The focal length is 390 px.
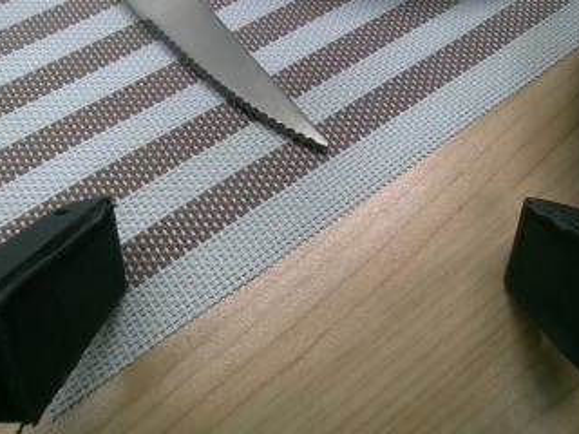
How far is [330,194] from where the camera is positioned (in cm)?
10.4

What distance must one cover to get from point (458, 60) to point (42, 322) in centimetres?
12.9

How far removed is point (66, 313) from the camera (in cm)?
6.5

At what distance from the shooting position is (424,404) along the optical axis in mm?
85

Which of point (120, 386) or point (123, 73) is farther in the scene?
point (123, 73)

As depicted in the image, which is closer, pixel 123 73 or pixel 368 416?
pixel 368 416

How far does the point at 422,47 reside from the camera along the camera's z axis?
125mm

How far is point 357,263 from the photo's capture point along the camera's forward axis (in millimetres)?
97

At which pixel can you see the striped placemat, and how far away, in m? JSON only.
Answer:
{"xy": [71, 118], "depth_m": 0.113}

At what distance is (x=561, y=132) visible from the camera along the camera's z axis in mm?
113

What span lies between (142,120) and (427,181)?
82 millimetres

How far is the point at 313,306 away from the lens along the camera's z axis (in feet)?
0.30

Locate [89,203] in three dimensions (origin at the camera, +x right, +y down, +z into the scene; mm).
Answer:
(-40, -3, 77)

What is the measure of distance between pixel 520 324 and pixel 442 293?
1.9 cm

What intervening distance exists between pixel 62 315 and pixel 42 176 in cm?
5.7

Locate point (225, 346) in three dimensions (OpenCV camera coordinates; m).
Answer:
(-0.015, 0.029, 0.089)

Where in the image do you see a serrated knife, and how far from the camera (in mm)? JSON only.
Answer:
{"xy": [223, 67], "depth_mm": 117}

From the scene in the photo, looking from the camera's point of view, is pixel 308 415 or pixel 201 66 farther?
pixel 201 66

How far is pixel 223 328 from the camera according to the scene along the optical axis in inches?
3.55
